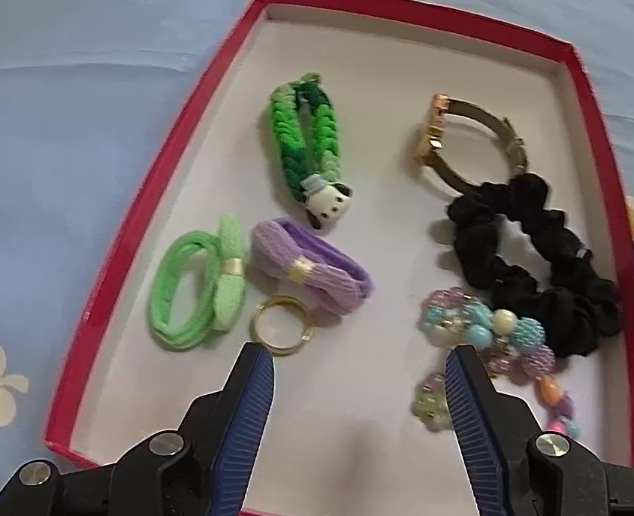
<question>In this photo, does the red-rimmed tray seen at <597, 135> lie less than 9cm from the point the shot was taken from? Return a boolean.</question>
<answer>False</answer>
<question>Determine whether the watch seen at <459, 145> is positioned farther from the camera than pixel <206, 236>. Return a boolean.</question>
<answer>True</answer>
<question>Report the depth value at pixel <137, 16>. Report lengths in cm.</question>
<answer>28.0cm.</answer>
<question>Tell me which of pixel <353, 75> and the green braided charm seen at <304, 145> is more distant from the lens.</question>
<answer>Pixel <353, 75>.</answer>
<question>Can you measure the red-rimmed tray seen at <597, 135> to pixel <353, 75>? Report lengths in cm.</question>
<answer>14.5cm.</answer>
<question>Give an estimate of the distance between the watch seen at <459, 145> and the green braided charm seen at <304, 145>. Report lengths in cm.</question>
<answer>8.4cm.</answer>
